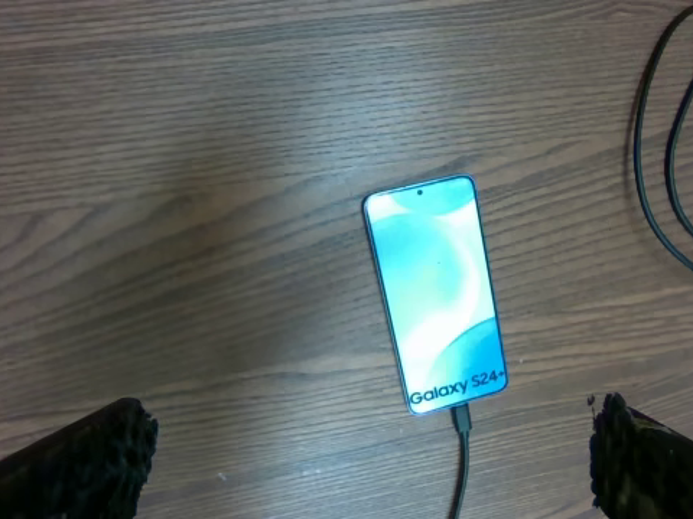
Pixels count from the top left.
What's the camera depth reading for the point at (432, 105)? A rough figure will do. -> 30 cm
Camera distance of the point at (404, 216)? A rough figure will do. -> 30 cm
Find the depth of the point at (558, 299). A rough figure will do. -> 33 cm
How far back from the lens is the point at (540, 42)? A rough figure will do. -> 30 cm
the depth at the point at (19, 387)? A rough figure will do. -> 30 cm
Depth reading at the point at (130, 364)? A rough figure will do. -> 31 cm
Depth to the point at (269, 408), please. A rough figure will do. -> 32 cm
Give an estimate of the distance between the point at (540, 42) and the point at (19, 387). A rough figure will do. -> 40 cm
